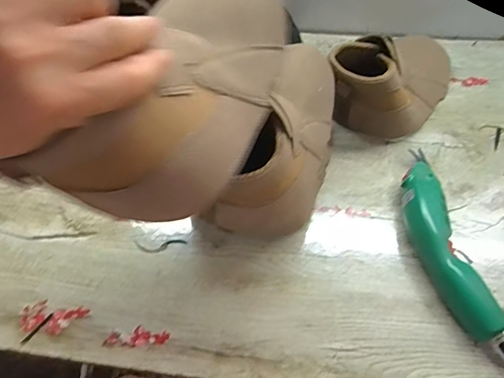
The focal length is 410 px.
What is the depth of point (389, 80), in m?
0.542
